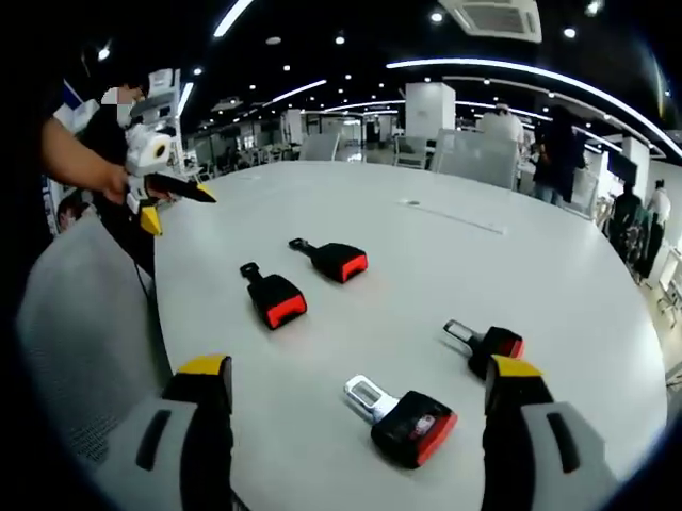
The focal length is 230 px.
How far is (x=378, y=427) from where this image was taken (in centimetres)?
11.6

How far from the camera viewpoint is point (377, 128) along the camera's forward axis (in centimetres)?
539.4

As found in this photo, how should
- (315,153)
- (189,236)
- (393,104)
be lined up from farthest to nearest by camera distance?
(393,104) > (315,153) > (189,236)

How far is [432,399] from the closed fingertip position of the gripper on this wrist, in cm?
6.3

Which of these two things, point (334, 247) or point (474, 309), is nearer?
point (474, 309)

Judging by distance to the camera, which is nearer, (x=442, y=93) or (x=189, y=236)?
(x=189, y=236)

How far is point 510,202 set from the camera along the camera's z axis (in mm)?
637

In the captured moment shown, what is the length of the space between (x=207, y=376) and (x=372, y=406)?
11.9 centimetres

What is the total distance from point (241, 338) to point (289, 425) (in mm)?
113

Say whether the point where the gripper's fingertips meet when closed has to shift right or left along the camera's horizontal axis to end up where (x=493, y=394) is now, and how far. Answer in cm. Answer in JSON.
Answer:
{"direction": "right", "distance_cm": 5.7}

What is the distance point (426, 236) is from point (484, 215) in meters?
0.241

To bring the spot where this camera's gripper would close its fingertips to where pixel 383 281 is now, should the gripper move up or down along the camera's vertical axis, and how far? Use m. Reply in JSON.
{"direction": "up", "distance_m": 0.035}

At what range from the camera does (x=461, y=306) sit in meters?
0.242

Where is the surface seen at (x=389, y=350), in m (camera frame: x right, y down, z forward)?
(0.038, 0.085, 0.199)

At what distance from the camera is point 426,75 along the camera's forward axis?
11.906ft

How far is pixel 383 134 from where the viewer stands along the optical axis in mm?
5435

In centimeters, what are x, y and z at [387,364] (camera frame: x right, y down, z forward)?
(3.4, 9.3, 18.5)

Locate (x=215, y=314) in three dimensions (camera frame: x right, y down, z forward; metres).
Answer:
(-0.167, 0.067, 0.240)

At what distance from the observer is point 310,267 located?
0.324 m

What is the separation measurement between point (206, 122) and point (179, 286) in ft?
23.140

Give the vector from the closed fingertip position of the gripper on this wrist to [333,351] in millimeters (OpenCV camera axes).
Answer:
(-20, 24, 75)

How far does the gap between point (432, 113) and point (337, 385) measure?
16.336 ft

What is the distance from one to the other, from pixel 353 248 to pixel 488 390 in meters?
0.247

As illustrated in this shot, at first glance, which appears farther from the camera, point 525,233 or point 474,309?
point 525,233

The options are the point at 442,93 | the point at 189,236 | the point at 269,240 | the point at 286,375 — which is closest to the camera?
the point at 286,375

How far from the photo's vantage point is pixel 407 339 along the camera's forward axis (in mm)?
209

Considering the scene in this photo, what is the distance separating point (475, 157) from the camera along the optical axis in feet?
2.881
